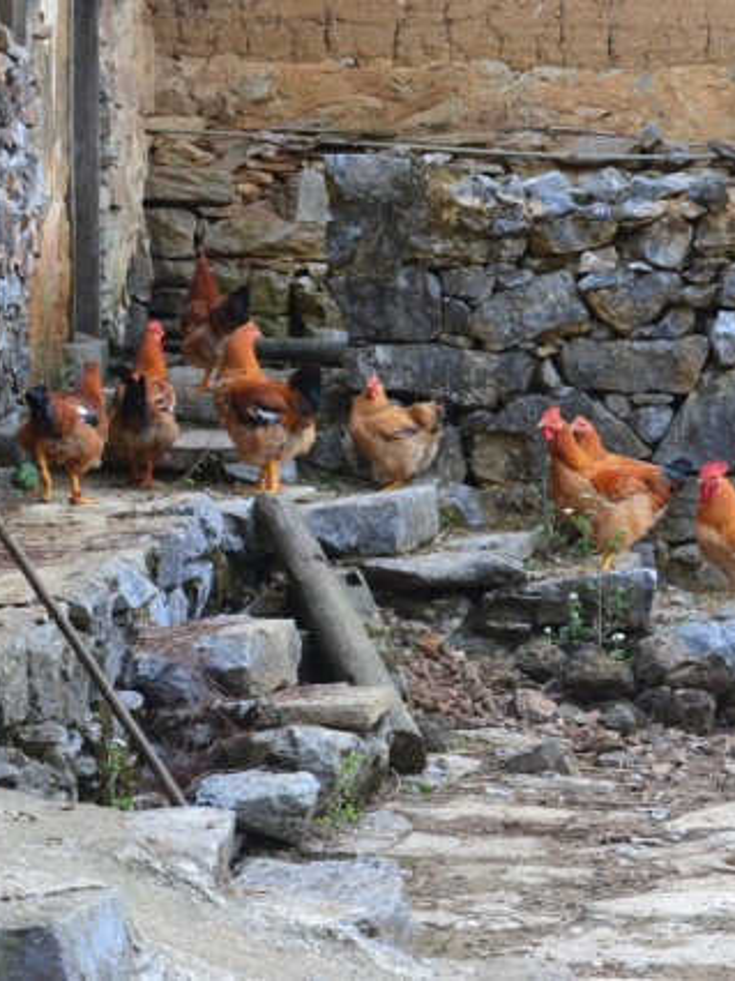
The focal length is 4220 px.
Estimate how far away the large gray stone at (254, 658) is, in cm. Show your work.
Edge pixels: (193, 645), (302, 645)
Physical size ≈ 34.1 cm
Size in pixels = 302 − 193 = 109 px
Depth = focal length × physical size ÷ size in pixels = 4220 × 34.1 ÷ 109 = 1320.2 cm
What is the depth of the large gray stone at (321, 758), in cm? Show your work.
Edge pixels: (251, 735), (386, 771)
Physical size ≈ 39.4 cm
Size in pixels = √((386 − 251)² + (771 − 735)²) = 140 px
Depth = focal length × physical size ÷ size in pixels = 4220 × 39.4 ÷ 140 = 1187.6 cm
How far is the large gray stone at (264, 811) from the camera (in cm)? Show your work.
Edge pixels: (192, 800), (318, 807)
Physical size ≈ 32.7 cm
Size in pixels = √((318 − 192)² + (807 − 800)²) = 126 px
Depth = focal length × physical size ÷ size in pixels = 4220 × 32.7 ÷ 126 = 1095.2 cm
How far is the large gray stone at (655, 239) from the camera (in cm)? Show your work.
Edge pixels: (617, 243), (692, 242)
Physical size ≈ 34.6 cm
Size in pixels = √((692 − 617)² + (243 − 242)²) = 75 px
Depth = focal length × physical size ÷ size in pixels = 4220 × 34.6 ÷ 75 = 1946.8 cm
